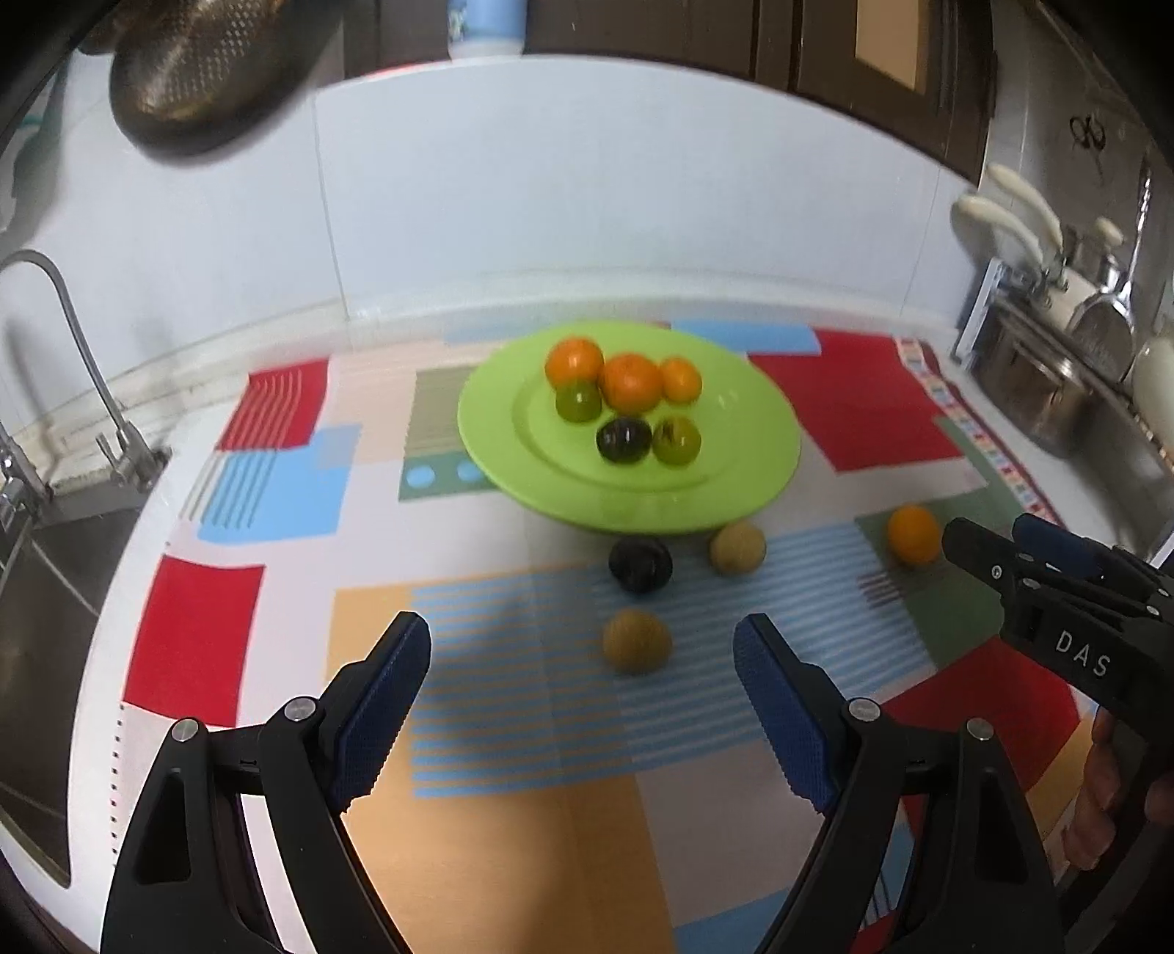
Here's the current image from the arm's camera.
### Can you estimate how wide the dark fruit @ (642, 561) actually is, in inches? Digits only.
1

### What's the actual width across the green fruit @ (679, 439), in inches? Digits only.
1

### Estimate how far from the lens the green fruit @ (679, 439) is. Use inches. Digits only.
10

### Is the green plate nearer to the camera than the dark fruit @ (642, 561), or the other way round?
dark fruit

